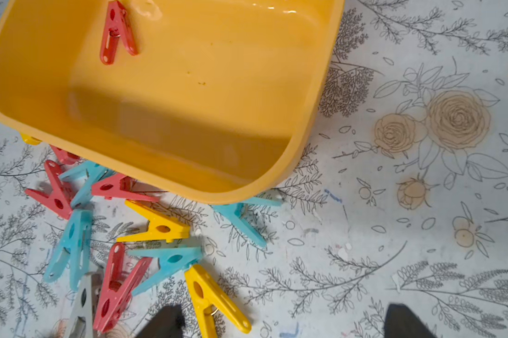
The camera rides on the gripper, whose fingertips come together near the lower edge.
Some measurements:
<question>Where along the depth axis is the red clothespin near column 118, row 29, counting from the camera (cm)? Just the number.</question>
<answer>27.1</answer>
<question>How far across, left or right, is the red clothespin near column 118, row 29 from the jaws (cm)?</question>
<answer>left 14.7</answer>
